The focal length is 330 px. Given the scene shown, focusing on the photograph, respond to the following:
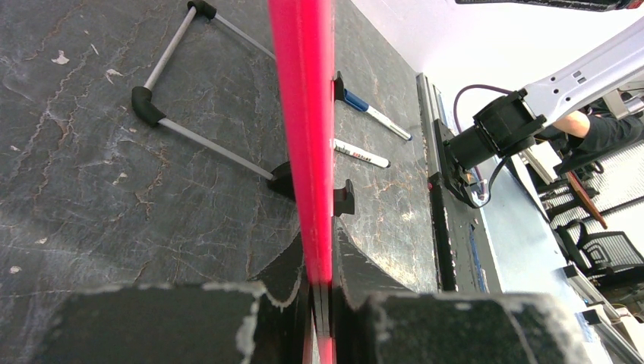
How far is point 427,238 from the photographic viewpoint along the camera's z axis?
0.379 metres

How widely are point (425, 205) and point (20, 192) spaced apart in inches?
15.05

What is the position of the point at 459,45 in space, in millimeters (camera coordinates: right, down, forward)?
(303, -317, 749)

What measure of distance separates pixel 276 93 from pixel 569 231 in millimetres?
3836

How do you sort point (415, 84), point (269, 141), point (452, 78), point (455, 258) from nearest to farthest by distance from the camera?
point (269, 141) < point (455, 258) < point (415, 84) < point (452, 78)

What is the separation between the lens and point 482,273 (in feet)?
1.399

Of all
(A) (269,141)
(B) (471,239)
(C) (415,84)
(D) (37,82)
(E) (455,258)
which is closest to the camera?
(D) (37,82)

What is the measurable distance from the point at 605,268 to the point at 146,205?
3550 millimetres

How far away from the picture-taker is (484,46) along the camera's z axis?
74.5 centimetres

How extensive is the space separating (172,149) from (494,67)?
80.1cm

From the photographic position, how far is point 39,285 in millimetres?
125

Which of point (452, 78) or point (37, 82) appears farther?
point (452, 78)

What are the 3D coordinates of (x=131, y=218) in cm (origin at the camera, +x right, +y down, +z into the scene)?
(-9.7, 1.7, 16.1)

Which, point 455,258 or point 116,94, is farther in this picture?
point 455,258

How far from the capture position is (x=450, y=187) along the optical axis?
0.488 m

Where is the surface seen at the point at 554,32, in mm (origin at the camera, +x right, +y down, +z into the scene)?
(494, -328, 708)

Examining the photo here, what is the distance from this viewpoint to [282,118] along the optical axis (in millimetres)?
293

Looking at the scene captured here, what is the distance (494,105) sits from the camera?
497 mm

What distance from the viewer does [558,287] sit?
0.690 metres

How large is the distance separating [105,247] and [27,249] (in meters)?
0.026

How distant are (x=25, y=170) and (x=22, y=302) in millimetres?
56

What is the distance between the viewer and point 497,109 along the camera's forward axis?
0.495 meters

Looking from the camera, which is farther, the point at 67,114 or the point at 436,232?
the point at 436,232
